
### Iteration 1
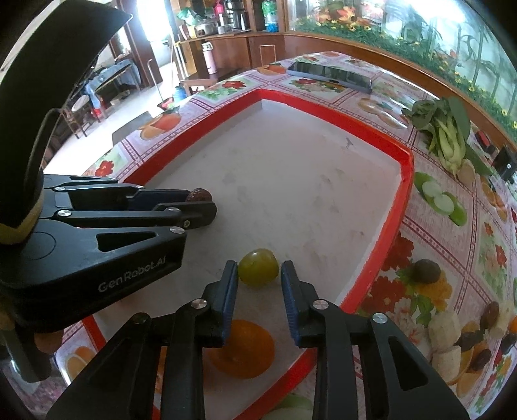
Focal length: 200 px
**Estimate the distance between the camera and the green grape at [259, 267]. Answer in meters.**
around 0.112 metres


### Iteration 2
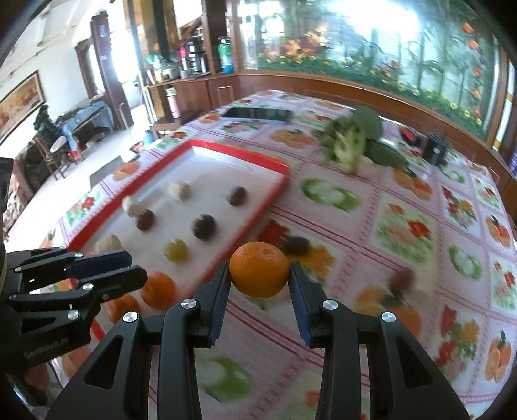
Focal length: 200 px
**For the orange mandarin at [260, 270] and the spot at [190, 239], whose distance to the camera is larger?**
the spot at [190, 239]

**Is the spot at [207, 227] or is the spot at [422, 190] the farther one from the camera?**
the spot at [422, 190]

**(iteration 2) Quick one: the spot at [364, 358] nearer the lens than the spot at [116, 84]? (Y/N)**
Y

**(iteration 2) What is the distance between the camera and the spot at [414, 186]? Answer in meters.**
around 0.252 metres

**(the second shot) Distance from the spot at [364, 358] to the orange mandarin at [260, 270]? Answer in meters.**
around 0.134 metres

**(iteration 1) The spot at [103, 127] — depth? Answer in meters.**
around 2.001 metres

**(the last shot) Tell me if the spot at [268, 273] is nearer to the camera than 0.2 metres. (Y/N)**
Y

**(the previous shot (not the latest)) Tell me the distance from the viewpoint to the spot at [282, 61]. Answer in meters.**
around 0.345 metres

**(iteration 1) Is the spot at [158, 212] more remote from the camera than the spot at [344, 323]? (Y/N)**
Y

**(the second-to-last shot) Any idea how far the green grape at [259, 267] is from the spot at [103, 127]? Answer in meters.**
around 3.154 metres

